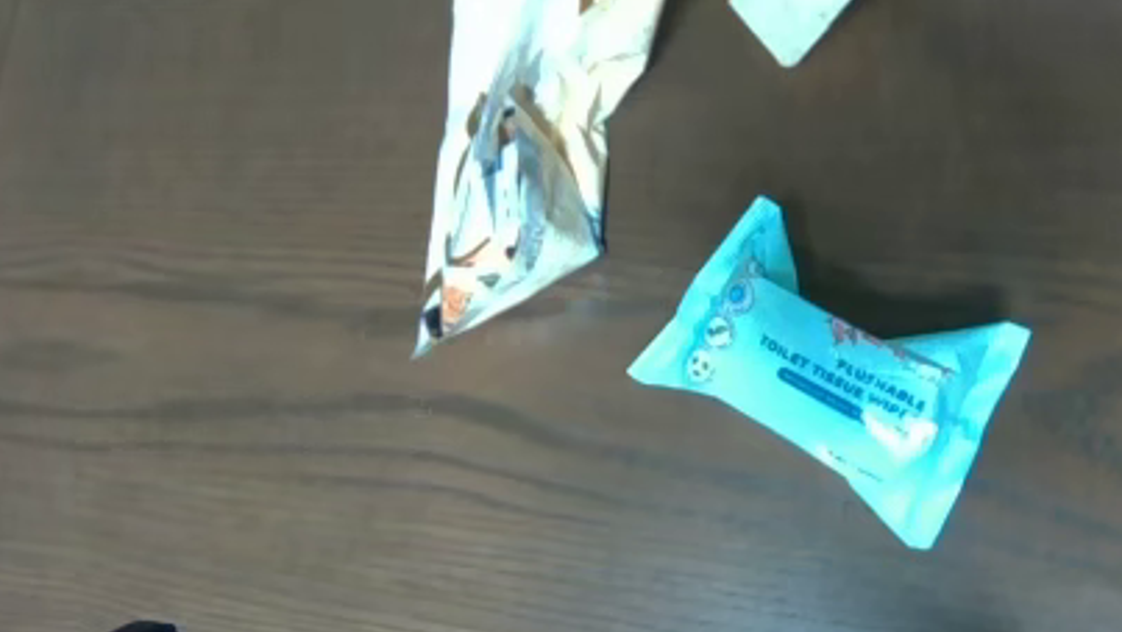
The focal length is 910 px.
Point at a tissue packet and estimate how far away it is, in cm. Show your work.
Pixel: (878, 402)
Opposite edges: (700, 275), (978, 444)
Apparent span = sqrt((978 - 700)^2 + (444 - 275)^2) = 325 px
Physical span ≈ 11.7 cm
Depth = focal length * physical span / apparent span = 910 * 11.7 / 325 = 32.8 cm
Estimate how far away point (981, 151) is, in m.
0.357
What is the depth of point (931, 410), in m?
0.307
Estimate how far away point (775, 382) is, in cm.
32.6
